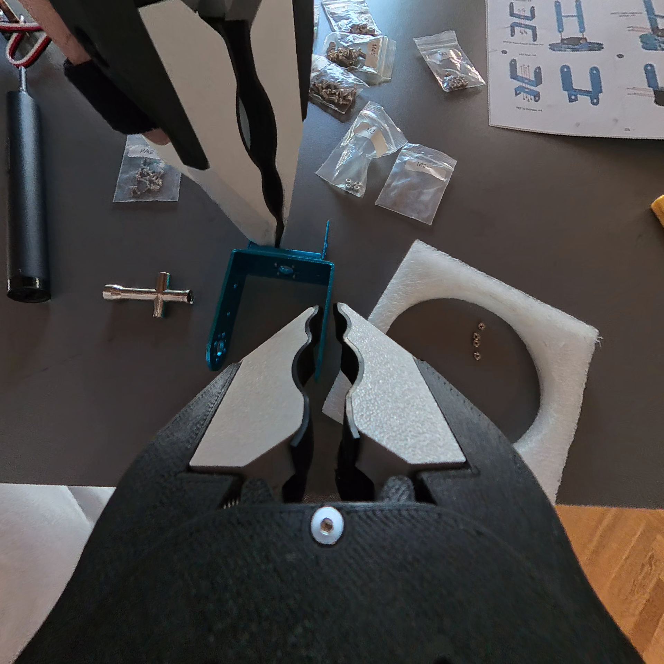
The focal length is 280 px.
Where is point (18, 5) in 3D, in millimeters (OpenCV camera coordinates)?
(-265, -276, 235)

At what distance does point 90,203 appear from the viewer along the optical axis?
182mm

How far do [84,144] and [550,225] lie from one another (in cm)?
33.3

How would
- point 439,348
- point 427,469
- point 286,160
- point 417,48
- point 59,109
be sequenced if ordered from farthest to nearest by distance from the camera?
point 417,48
point 59,109
point 439,348
point 286,160
point 427,469

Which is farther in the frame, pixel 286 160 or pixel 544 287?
pixel 544 287

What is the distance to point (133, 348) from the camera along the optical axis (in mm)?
156

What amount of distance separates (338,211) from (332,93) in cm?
11.1

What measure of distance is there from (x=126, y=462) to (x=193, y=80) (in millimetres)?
165

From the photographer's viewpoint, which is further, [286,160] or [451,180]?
[451,180]

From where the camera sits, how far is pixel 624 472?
15.0 centimetres

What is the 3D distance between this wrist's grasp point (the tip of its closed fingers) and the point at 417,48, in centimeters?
26.7

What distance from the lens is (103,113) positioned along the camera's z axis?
0.341ft

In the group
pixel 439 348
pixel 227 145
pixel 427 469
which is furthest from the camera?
pixel 439 348

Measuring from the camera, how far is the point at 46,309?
0.159 m

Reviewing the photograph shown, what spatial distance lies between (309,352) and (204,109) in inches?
3.62

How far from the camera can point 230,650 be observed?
38 millimetres

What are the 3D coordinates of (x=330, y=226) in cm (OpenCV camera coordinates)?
(-0.1, -7.1, 18.7)

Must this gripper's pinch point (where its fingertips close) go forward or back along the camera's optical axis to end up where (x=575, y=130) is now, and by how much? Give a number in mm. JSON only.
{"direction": "forward", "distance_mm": 70}

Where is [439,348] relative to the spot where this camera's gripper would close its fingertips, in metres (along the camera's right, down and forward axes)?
(0.066, 0.023, 0.012)

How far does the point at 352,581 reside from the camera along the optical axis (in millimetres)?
44

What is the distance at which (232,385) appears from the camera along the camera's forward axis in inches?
3.40

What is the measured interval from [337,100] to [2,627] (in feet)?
1.232

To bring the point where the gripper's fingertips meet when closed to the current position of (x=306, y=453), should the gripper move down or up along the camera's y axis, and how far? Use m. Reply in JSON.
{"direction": "down", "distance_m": 0.047}

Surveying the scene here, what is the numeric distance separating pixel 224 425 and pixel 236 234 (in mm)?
143

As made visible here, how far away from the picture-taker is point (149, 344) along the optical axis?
0.157 m

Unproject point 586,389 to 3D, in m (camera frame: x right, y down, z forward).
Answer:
(0.148, 0.034, 0.162)

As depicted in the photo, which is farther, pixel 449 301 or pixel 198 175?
pixel 449 301
